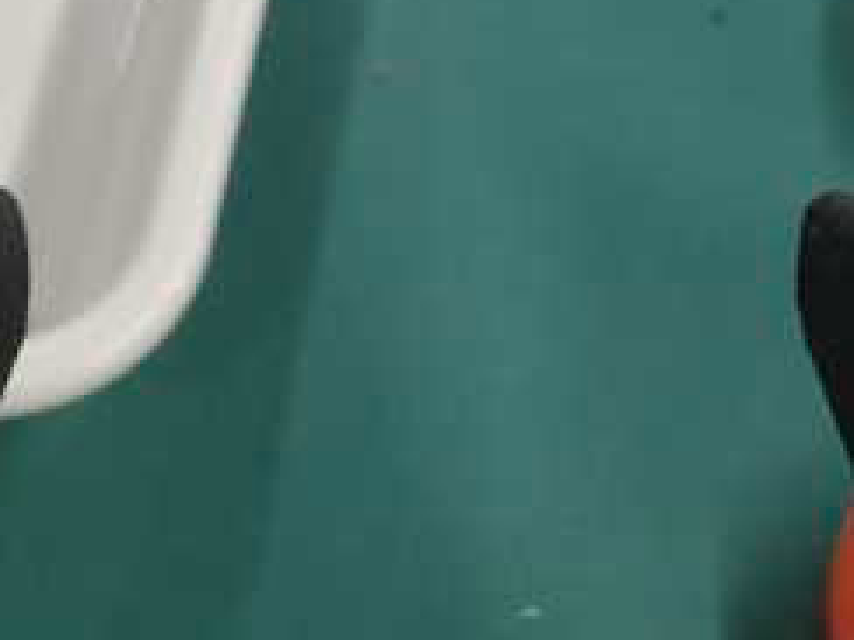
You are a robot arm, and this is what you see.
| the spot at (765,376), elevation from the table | 0.00 metres |
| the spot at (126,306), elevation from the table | 0.04 metres |
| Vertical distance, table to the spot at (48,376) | 0.04 metres |
